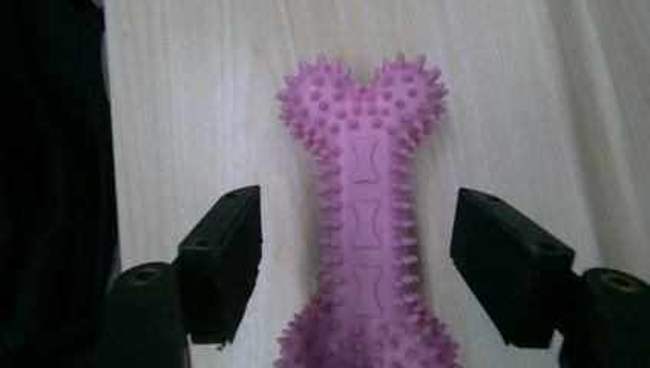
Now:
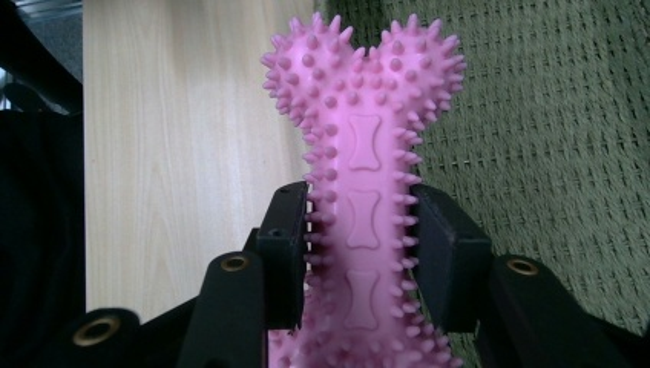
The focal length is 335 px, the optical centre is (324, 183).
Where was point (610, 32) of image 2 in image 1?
out of view
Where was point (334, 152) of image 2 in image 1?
moved
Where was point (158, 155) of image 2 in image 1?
[264, 28]
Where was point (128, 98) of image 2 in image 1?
out of view
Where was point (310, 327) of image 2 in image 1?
moved
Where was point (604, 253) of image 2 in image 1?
out of view
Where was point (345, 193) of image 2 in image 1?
moved
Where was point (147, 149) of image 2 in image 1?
[240, 16]
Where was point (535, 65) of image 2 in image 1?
out of view
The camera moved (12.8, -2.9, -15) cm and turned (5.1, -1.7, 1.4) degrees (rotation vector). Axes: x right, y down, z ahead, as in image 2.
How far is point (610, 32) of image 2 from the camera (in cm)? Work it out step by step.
Match in image 1: out of view, so can't triangulate
Depth by eye ≈ 27.3 cm
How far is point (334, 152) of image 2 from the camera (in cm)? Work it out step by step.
Match in image 1: it moved, so can't triangulate
Depth by eye ≈ 7.5 cm
